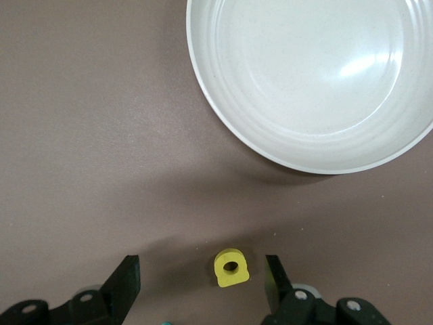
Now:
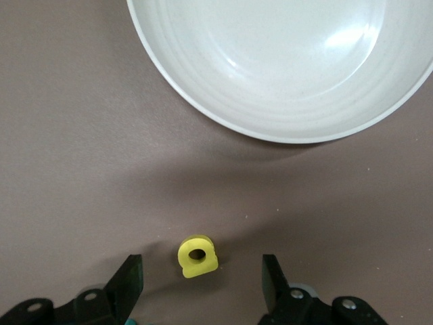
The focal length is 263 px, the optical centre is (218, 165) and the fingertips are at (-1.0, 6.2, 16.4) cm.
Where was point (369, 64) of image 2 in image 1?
[386, 105]
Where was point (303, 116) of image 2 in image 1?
[327, 149]
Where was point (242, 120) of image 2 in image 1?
[269, 146]
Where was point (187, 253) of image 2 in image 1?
[222, 265]
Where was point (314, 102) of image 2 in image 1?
[337, 137]
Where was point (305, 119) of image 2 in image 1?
[329, 152]
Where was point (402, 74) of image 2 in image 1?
[415, 117]
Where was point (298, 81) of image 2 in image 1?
[324, 116]
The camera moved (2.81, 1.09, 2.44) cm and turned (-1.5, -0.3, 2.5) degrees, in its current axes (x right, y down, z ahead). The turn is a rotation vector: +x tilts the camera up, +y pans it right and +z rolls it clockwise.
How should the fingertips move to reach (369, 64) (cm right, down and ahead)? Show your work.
Same point in image 1: (386, 105)
Lens distortion: small
With the camera's turn undone = (386, 105) rotated by (1.5, 0.3, -2.5) degrees = (386, 90)
Parallax in y = 90 − 64 = 26 px
Pixels from centre = 90 − 165 = -75 px
Depth = (focal length × move down − pixels from centre × move ahead) / parallax = (263 × 1.09 − (-75) × 2.44) / 26 = (286.67 − (-183)) / 26 = 469.67 / 26 = 18.1 cm
Right of the camera = (x − centre x) × depth / focal length = (369 − 218) × 18.1 / 263 = 10.4 cm
Down from the camera = (y − centre y) × depth / focal length = (64 − 165) × 18.1 / 263 = -7.0 cm
From the fingertips = (right, down, depth) − fingertips = (10.4, -7.0, 18.1) − (-1.0, 6.2, 16.4) = (11.4, -13.2, 1.7) cm
If I closed now, would that point be between the fingertips? no
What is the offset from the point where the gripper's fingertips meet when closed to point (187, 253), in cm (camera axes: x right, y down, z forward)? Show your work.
Same point in image 1: (222, 265)
Lens distortion: small
With the camera's turn undone = (222, 265) rotated by (1.5, 0.3, -2.5) degrees = (228, 257)
Parallax in x = 228 − 187 = 41 px
Pixels from centre = 228 − 218 = 10 px
Depth = (focal length × move right − pixels from centre × move ahead) / parallax = (263 × 2.81 − 10 × 2.44) / 41 = (739.03 − 24.4) / 41 = 714.63 / 41 = 17.4 cm
Right of the camera = (x − centre x) × depth / focal length = (187 − 218) × 17.4 / 263 = -2.1 cm
Down from the camera = (y − centre y) × depth / focal length = (253 − 165) × 17.4 / 263 = 5.8 cm
From the fingertips = (right, down, depth) − fingertips = (-2.1, 5.8, 17.4) − (-1.0, 6.2, 16.4) = (-1.1, -0.4, 1.0) cm
If I closed now, would that point be between the fingertips? maybe
